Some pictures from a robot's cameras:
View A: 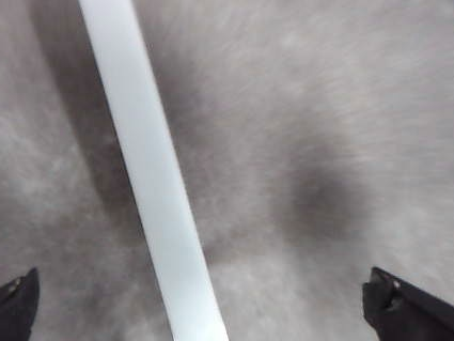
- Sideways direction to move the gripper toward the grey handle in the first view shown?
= left
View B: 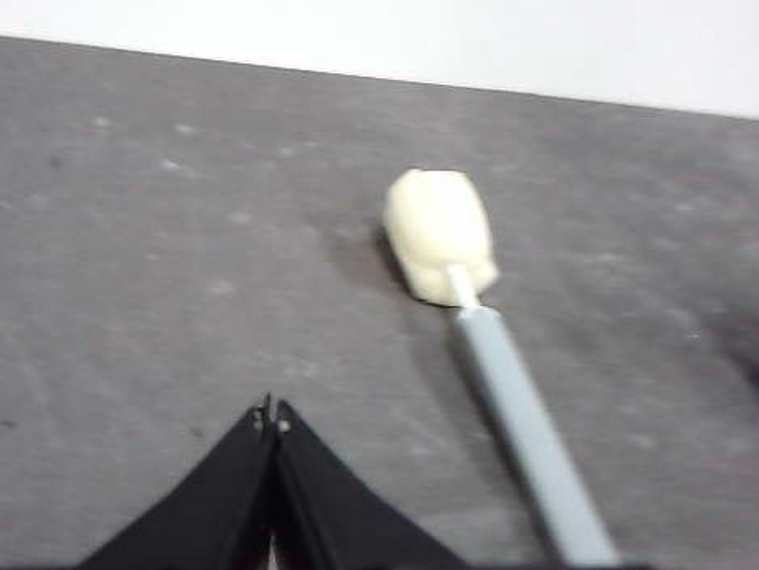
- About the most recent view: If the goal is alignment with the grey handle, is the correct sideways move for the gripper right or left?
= right
